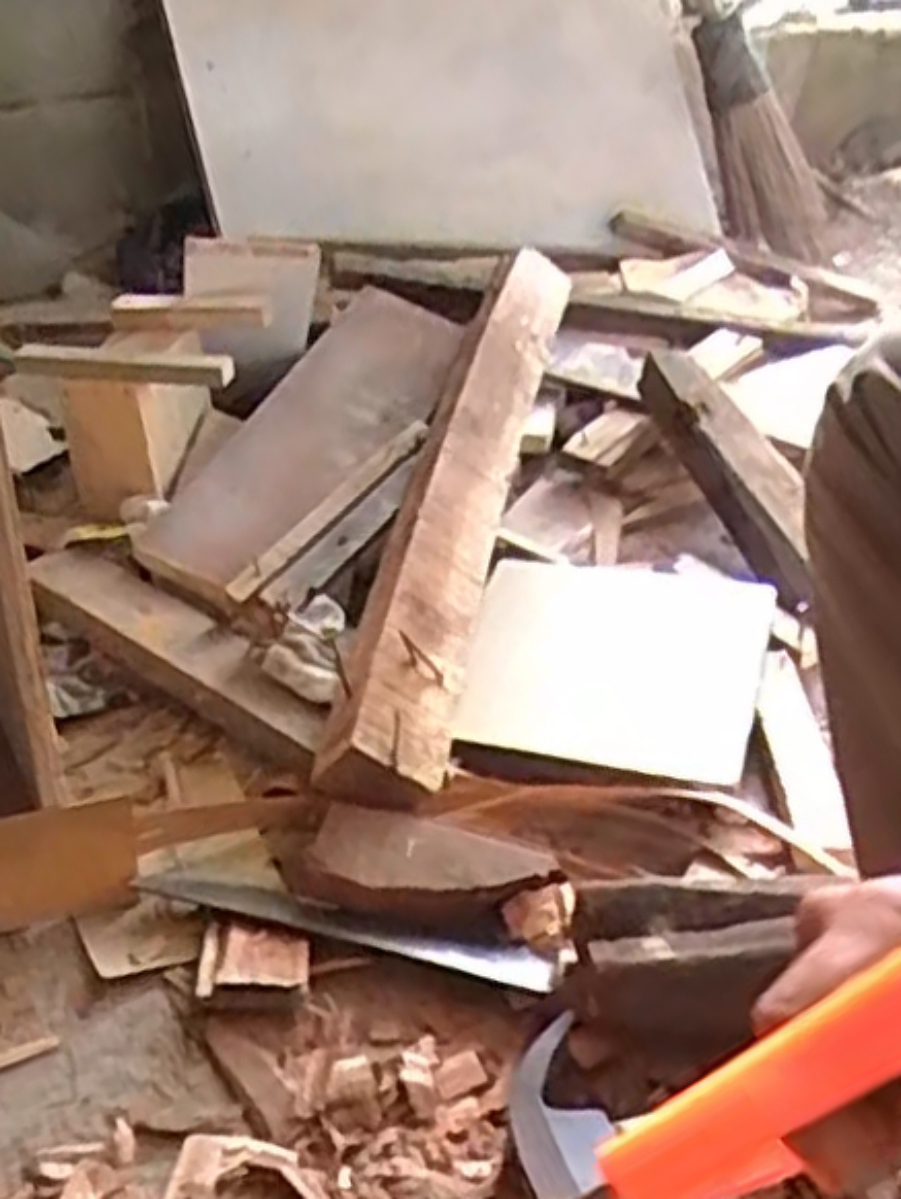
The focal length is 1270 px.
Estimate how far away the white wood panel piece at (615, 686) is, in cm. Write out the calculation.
Edge pixels: (471, 642), (760, 688)
Actual size ≈ 21.1 cm
Size in pixels = √((760 − 471)² + (688 − 642)²) = 293 px
Depth = focal length × actual size / size in pixels = 1270 × 21.1 / 293 = 91.5 cm
